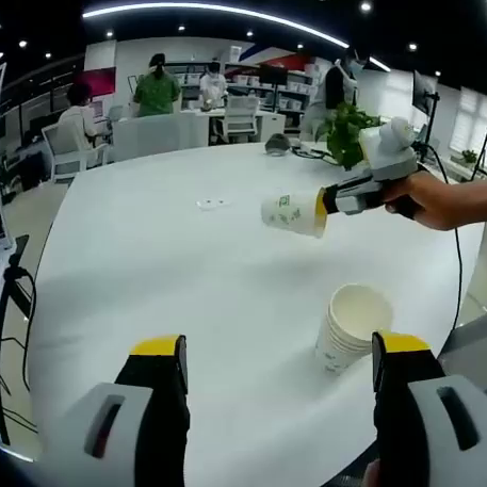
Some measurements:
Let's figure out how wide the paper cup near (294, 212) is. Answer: 51 millimeters
